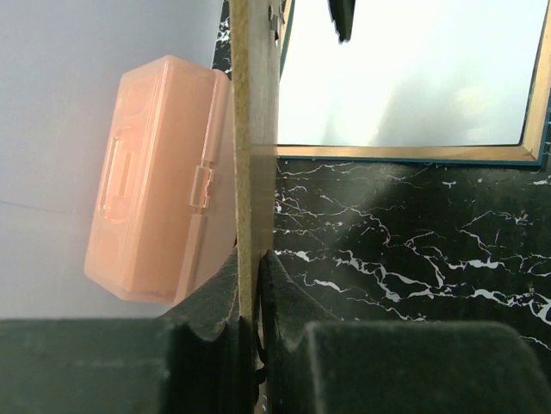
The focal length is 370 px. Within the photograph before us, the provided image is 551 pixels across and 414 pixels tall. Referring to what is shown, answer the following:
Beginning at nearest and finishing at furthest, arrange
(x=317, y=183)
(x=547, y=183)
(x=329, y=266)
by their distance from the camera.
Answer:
1. (x=547, y=183)
2. (x=329, y=266)
3. (x=317, y=183)

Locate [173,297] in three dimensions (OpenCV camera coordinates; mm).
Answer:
(-173, 152, 623)

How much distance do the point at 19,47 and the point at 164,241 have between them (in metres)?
0.43

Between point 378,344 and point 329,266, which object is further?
point 329,266

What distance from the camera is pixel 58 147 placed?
68.2 cm

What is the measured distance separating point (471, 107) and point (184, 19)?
2.200 ft

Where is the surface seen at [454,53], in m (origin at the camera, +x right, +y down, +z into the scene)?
(0.230, -0.198, 0.486)

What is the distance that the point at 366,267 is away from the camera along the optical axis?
0.53m

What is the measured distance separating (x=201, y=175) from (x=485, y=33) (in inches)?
17.66

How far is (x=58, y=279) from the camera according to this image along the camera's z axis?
69.1 cm

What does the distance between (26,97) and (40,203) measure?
7.45 inches

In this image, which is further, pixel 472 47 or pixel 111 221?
pixel 111 221

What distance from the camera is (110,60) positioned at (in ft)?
2.43

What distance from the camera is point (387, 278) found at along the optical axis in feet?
1.65

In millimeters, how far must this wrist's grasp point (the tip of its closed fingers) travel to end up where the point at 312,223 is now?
461

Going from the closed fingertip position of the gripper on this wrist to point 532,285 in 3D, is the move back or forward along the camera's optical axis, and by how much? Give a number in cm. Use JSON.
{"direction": "forward", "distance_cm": 24.6}

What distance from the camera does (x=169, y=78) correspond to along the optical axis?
0.59 m

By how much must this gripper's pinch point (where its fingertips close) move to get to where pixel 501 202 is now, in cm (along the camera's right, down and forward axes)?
(26.3, -2.4, 27.8)

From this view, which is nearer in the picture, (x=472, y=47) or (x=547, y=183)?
(x=547, y=183)

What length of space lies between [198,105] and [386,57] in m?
0.31

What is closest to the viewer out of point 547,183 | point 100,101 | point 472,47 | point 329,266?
point 547,183

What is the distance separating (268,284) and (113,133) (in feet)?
2.23

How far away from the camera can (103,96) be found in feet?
2.41

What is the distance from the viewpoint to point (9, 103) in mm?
627

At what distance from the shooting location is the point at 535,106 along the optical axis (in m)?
0.41

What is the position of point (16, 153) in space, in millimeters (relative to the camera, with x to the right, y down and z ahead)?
(-460, -94, 638)

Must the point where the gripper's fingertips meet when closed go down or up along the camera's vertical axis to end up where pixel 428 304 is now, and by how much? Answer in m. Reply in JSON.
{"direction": "down", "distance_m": 0.101}
